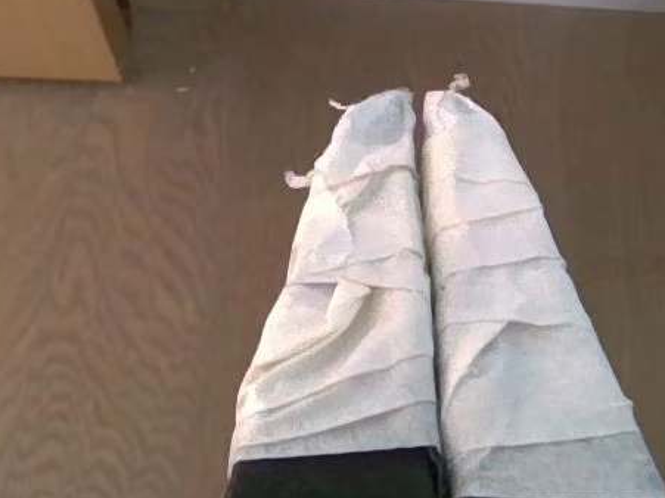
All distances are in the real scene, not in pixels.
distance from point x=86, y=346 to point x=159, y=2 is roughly 33.7 cm
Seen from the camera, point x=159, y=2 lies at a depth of 89.9 cm.
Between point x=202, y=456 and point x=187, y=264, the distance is 15.8 cm.
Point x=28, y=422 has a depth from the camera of 75.9 cm.
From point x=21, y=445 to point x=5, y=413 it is 2.9 cm.
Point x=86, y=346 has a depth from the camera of 78.1 cm.
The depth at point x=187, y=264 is 80.9 cm.
